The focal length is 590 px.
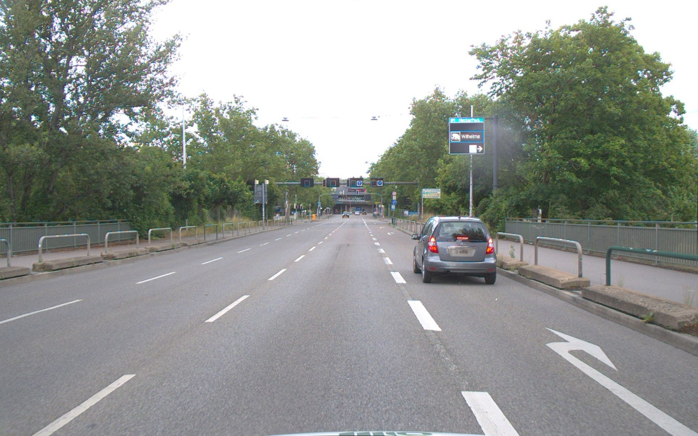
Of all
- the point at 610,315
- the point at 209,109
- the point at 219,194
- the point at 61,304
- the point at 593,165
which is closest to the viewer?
the point at 610,315

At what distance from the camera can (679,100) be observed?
38.6m

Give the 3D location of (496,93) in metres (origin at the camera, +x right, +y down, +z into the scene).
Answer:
(9.05, -7.34, 37.49)

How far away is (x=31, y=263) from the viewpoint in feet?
61.5

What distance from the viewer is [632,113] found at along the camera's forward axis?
32029 mm

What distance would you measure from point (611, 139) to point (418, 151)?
41805 mm

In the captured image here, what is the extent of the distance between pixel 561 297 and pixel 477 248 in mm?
2190

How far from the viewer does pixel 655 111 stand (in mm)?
31884

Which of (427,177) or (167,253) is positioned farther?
(427,177)

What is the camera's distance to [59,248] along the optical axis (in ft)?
85.0

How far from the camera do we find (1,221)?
26213 millimetres

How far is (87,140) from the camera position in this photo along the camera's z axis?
95.7ft

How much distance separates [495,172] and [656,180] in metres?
10.00

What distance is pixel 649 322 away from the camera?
829 centimetres

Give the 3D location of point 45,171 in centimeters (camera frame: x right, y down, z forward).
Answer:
(-1637, -216, 3114)

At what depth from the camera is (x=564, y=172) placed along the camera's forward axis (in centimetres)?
3068

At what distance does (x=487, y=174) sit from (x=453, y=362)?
127ft

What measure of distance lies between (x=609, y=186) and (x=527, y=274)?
71.6 ft

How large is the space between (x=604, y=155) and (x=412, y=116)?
151 feet

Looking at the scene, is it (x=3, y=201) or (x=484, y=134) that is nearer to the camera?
(x=3, y=201)

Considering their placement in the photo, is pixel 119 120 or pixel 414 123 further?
pixel 414 123

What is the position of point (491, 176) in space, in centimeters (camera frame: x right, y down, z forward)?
(1019, -267, 4367)

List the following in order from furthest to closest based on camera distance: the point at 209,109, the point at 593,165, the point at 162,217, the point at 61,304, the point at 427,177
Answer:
1. the point at 427,177
2. the point at 209,109
3. the point at 162,217
4. the point at 593,165
5. the point at 61,304
